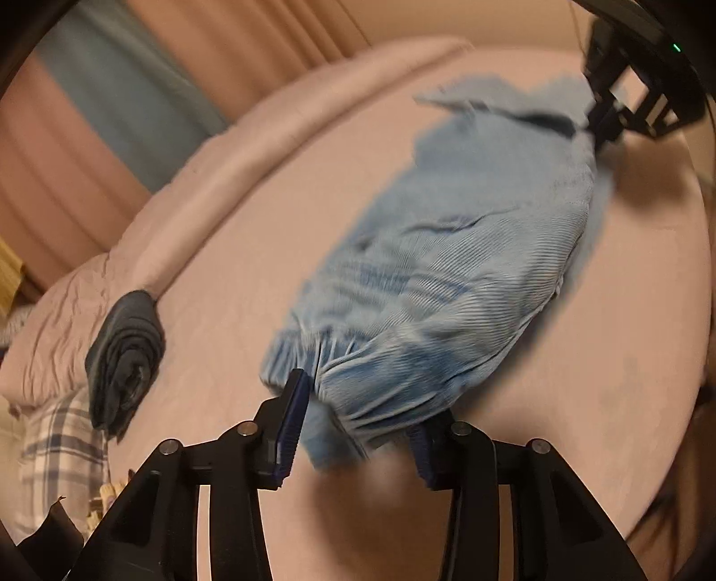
The spot at pixel (213, 299) is at a depth of 35.2 cm.
The spot at pixel (297, 475) is farther from the camera than the spot at pixel (310, 518) by 2.3 cm.
The extra depth of the spot at pixel (406, 131) over the spot at pixel (433, 500) is 25.1 cm.
Of the two, the spot at pixel (234, 302) and the spot at pixel (138, 271), the farther is the spot at pixel (138, 271).
Measured point to point, the spot at pixel (406, 131) and the spot at pixel (297, 475) are 45.9 cm apart.
